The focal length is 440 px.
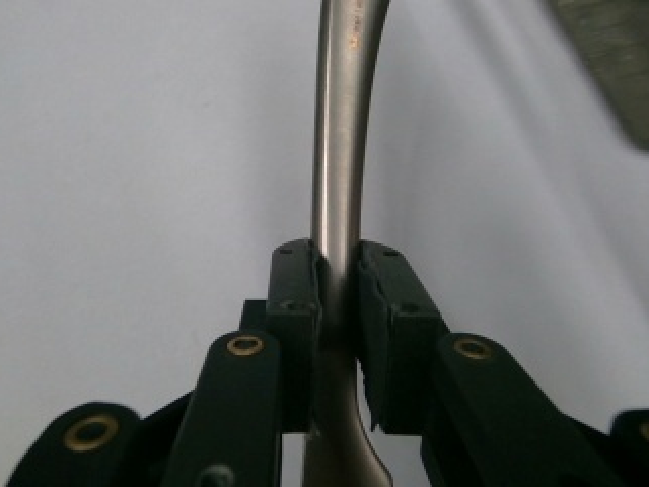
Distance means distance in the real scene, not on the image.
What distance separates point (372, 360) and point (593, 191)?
0.120 metres

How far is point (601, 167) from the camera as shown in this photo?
160 mm

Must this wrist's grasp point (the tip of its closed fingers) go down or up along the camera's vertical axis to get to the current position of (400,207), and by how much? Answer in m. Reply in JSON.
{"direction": "up", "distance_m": 0.019}

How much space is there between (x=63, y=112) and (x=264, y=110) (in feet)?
0.245

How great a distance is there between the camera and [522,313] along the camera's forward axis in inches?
5.74

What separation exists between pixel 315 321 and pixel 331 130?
0.038m

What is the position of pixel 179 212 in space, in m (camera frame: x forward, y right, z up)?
(0.148, -0.050, 0.011)

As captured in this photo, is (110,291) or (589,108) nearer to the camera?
(110,291)

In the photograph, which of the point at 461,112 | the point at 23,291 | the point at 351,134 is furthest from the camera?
the point at 461,112

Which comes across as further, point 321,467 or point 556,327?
point 556,327

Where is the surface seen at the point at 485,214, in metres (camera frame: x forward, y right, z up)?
(0.153, 0.054, 0.010)

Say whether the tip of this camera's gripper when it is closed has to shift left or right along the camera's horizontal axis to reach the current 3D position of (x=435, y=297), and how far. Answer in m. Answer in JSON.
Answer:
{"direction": "right", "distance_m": 0.036}

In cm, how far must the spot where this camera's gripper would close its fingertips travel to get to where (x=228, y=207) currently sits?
5.3

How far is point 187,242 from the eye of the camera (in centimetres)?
14.5

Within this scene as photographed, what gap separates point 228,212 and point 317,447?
0.086 meters

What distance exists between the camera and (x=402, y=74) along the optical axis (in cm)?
16.5

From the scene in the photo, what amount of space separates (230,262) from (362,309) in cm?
6.9

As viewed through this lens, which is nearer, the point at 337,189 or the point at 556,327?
the point at 337,189

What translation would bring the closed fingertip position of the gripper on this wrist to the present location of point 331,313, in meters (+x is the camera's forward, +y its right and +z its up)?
(-0.024, 0.002, -0.008)

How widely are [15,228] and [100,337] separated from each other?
5.0cm

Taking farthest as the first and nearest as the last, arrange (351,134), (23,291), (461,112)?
(461,112) → (23,291) → (351,134)

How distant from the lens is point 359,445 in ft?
0.291

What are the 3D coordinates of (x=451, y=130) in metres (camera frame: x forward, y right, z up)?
(0.161, 0.045, 0.040)

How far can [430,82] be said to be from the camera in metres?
0.165

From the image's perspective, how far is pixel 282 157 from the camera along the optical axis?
15.5 centimetres

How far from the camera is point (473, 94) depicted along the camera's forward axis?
165 mm

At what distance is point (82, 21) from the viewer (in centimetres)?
16.5
